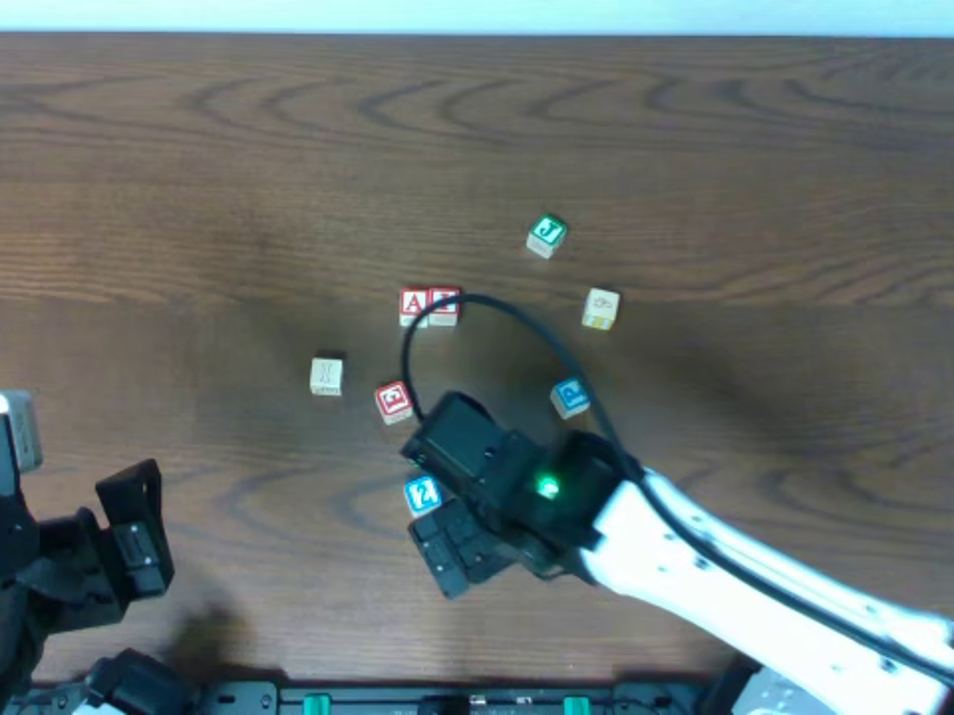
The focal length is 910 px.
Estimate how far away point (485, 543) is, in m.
0.688
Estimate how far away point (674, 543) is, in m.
0.486
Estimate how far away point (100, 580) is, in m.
0.457
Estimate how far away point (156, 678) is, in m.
0.697
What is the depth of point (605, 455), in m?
0.527
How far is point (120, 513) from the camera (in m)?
0.471
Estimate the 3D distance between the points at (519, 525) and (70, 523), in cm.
24.4
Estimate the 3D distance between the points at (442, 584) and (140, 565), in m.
0.290
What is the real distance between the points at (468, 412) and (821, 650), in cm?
24.7
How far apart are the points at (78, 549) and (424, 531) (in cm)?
31.4
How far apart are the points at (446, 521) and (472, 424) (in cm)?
13.5
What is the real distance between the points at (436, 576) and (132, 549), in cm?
29.4
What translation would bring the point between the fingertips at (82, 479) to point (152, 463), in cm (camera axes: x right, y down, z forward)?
4.7, -1.2, -1.8
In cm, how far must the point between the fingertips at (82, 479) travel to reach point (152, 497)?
5.4
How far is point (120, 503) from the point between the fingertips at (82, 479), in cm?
9.3
